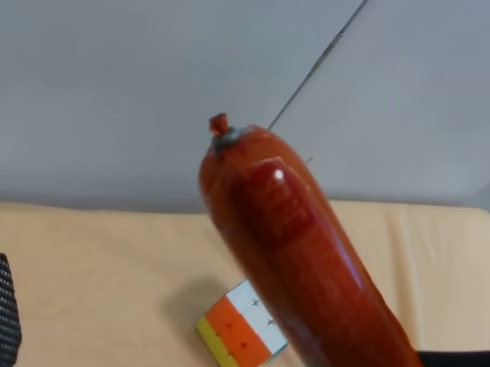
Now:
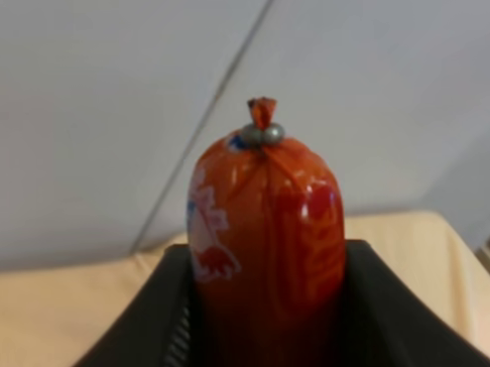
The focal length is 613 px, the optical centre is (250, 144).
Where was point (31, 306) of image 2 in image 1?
[129, 240]
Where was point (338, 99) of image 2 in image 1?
[417, 89]
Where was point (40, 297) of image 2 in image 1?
[137, 235]
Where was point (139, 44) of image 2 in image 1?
[256, 19]
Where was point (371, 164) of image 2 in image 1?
[435, 156]
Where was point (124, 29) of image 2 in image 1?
[247, 4]
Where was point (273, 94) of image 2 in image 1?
[360, 77]
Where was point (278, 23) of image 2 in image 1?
[378, 12]
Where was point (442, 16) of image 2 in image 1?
out of view
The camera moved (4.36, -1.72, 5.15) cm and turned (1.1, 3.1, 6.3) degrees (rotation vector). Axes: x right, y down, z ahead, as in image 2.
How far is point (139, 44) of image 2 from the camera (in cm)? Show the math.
Same point in image 1: (256, 19)
Lens distortion: small
Without the rotation = (256, 19) rotated by (-1.1, -3.1, -6.3) degrees = (210, 33)
Shift in x = 210 - 139 = 71 px
Pixels from centre = 210 - 250 = -40 px
Depth = (focal length · move right - pixels from centre · move ahead) / shift = (613 · 4.36 - (-40) · 5.15) / 71 = (2672.68 - (-206)) / 71 = 2878.68 / 71 = 40.5 cm
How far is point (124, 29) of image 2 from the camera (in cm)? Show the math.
Same point in image 1: (247, 4)
Lens distortion: small
Without the rotation = (247, 4) rotated by (-1.1, -3.1, -6.3) degrees = (199, 19)
Shift in x = 199 - 124 = 75 px
Pixels from centre = 199 - 250 = -51 px
Depth = (focal length · move right - pixels from centre · move ahead) / shift = (613 · 4.36 - (-51) · 5.15) / 75 = (2672.68 - (-262.65)) / 75 = 2935.33 / 75 = 39.1 cm
